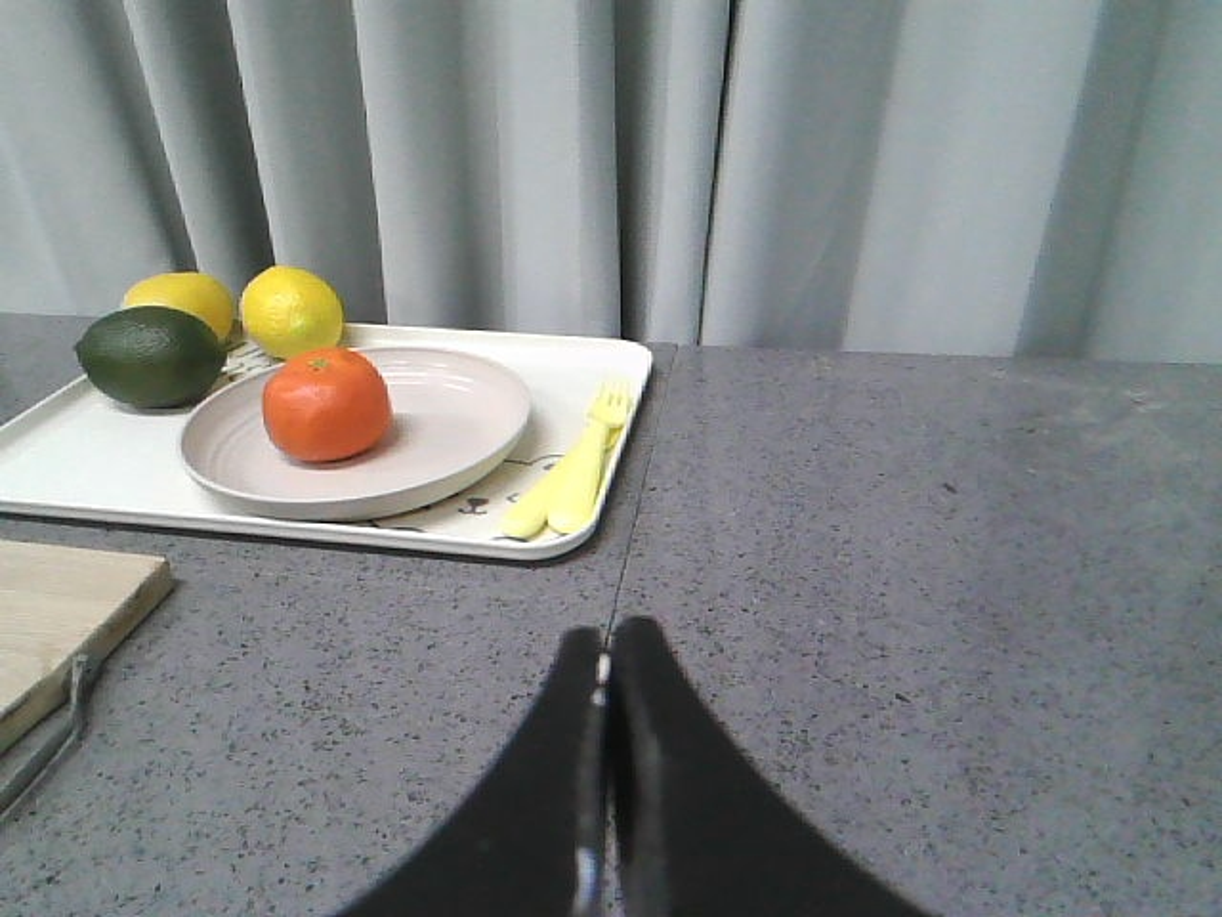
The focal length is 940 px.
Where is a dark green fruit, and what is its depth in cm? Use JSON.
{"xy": [149, 354], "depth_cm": 58.3}
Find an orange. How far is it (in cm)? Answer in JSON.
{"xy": [325, 400], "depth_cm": 51.5}
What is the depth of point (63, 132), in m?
0.705
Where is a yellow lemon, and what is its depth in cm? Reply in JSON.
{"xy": [291, 306], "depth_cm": 64.1}
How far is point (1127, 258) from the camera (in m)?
0.661
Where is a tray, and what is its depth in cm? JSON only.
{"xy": [83, 457], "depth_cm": 56.8}
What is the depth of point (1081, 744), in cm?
35.4
